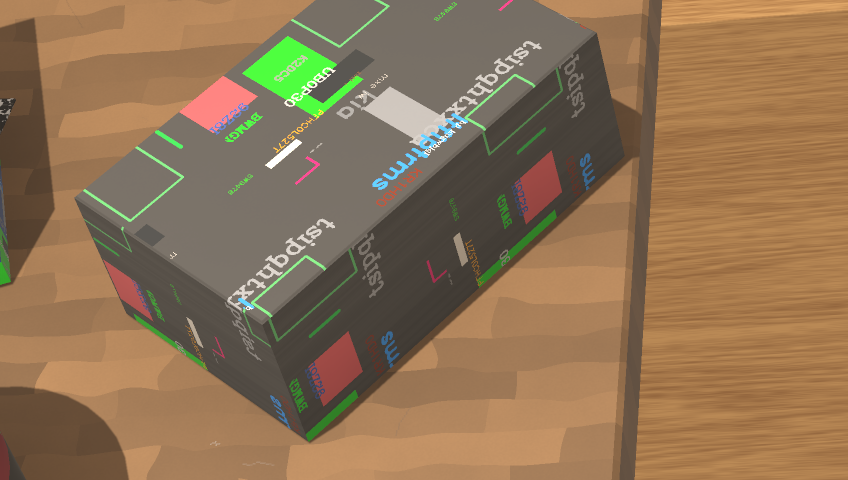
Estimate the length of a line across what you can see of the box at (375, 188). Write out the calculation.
Real size ≈ 11.1 cm
Edges: (251, 52), (471, 294)
Size in the image = √((471 − 251)² + (294 − 52)²) = 327 px
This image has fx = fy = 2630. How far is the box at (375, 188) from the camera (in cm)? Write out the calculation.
Depth = focal length × real size / size in the image = 2630 × 11.1 / 327 = 89.3 cm
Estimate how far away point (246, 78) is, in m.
0.883
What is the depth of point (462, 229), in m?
0.857
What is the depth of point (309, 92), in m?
0.871
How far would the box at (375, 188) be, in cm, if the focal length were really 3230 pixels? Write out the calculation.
Depth = focal length × real size / size in the image = 3230 × 11.1 / 327 = 109.6 cm
